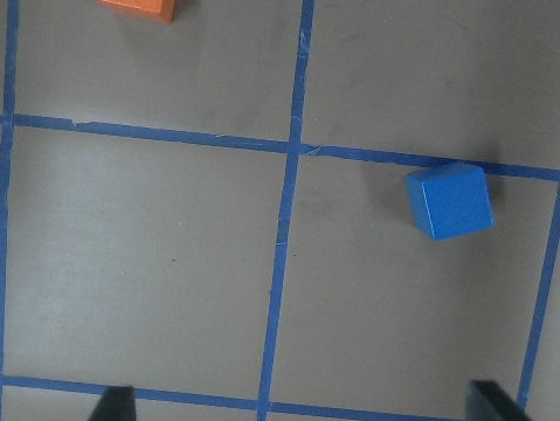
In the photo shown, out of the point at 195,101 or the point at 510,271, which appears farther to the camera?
the point at 510,271

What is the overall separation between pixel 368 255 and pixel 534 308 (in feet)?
0.511

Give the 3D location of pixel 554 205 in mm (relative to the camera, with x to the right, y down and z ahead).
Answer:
(236, -5, 477)

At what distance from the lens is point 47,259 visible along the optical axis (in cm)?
46.8

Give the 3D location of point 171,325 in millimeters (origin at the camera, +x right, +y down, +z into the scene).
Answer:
(-97, 102, 482)

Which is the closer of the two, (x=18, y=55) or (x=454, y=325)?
(x=18, y=55)

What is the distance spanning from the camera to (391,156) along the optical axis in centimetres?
46.4

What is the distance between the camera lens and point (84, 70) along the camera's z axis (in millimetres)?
443

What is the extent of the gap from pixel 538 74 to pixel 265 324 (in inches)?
12.34

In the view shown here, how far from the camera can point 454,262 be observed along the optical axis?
0.482 meters

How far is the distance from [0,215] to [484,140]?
1.373 ft

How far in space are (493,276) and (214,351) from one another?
255 mm

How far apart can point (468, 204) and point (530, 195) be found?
3.49 inches

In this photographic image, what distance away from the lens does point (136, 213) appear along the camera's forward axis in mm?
464

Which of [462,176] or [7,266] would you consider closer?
[462,176]

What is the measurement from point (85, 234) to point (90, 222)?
0.011 metres

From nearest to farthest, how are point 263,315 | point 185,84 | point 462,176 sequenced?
point 462,176 < point 185,84 < point 263,315

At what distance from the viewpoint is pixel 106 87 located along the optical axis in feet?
1.464

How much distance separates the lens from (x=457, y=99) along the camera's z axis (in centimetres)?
45.9

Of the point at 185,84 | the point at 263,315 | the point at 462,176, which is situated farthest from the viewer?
the point at 263,315

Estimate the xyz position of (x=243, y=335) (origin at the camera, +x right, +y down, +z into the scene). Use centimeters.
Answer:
(-3.2, 11.1, 48.6)

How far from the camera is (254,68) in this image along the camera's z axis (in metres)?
0.448

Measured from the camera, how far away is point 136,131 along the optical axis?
453mm
